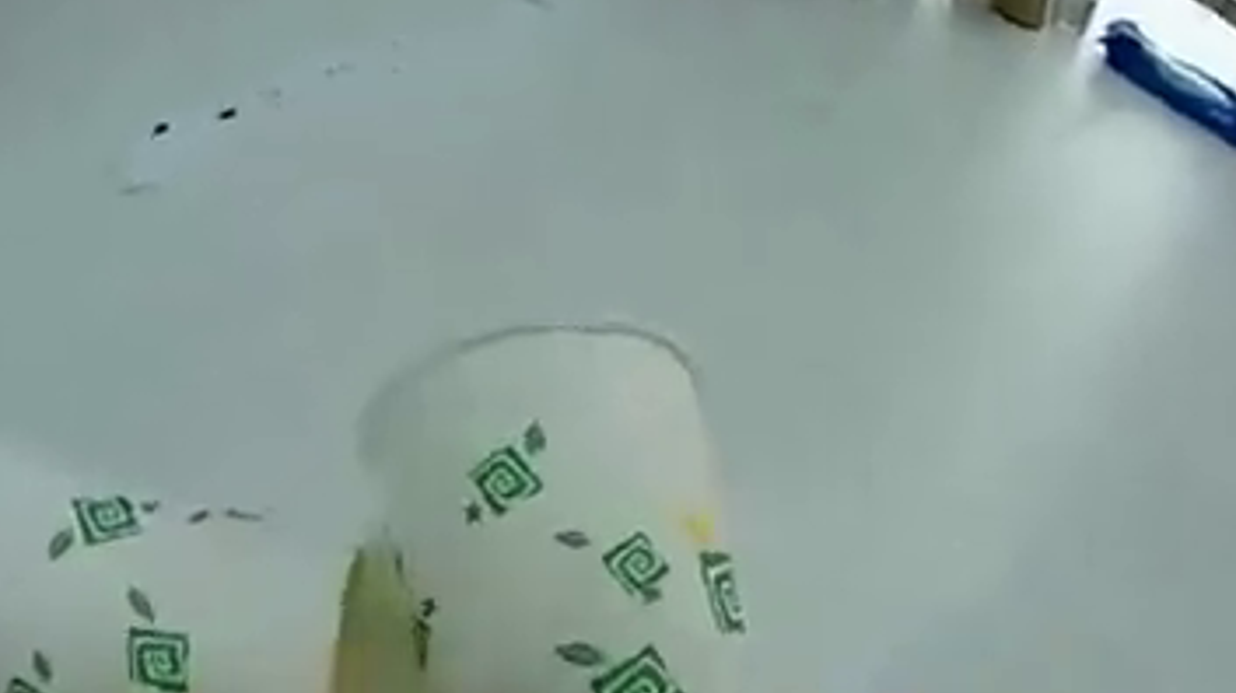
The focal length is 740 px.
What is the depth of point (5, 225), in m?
0.23
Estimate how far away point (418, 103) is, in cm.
30.7
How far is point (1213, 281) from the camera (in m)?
0.31
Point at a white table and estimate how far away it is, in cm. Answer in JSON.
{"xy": [957, 348], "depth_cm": 23.9}
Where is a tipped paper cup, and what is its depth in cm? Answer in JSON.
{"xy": [554, 572], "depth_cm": 9.4}
